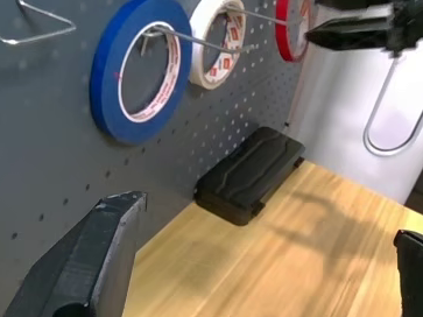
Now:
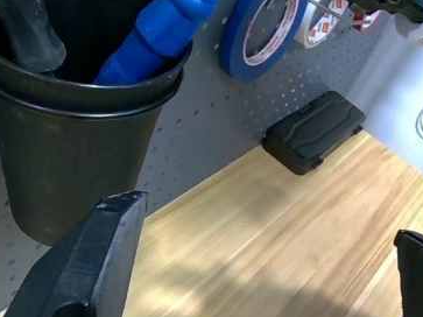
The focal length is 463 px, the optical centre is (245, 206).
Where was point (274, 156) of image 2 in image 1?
[210, 211]
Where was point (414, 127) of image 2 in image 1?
[362, 145]
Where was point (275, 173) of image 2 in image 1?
[214, 229]
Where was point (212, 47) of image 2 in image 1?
[80, 111]
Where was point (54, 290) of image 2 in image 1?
on the gripper
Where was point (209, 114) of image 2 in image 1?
[108, 185]
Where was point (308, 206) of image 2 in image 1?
[256, 259]
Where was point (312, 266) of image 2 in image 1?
out of view
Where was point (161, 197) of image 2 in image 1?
hidden
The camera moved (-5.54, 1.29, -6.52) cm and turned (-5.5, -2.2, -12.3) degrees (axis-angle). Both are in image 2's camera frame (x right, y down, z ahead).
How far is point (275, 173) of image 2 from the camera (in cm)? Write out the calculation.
In image 1: (214, 229)
Lens distortion: small
Without the rotation = (214, 229) rotated by (5.5, 2.2, 12.3) degrees = (232, 180)
Shift in x = 232 - 275 = -43 px
Pixels from centre = 232 - 245 = -13 px
Depth = (focal length · move right - pixels from centre · move ahead) / shift = (463 · (-5.54) - (-13) · (-6.52)) / (-43) = (-2565.02 - 84.76) / (-43) = -2649.78 / (-43) = 61.6 cm
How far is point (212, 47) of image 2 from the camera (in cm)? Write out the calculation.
In image 1: (80, 111)
Lens distortion: small
Without the rotation = (80, 111) rotated by (5.5, 2.2, 12.3) degrees = (124, 33)
Shift in x = 124 - 212 = -88 px
Pixels from centre = 124 - 245 = -121 px
Depth = (focal length · move right - pixels from centre · move ahead) / shift = (463 · (-5.54) - (-121) · (-6.52)) / (-88) = (-2565.02 - 788.92) / (-88) = -3353.94 / (-88) = 38.1 cm
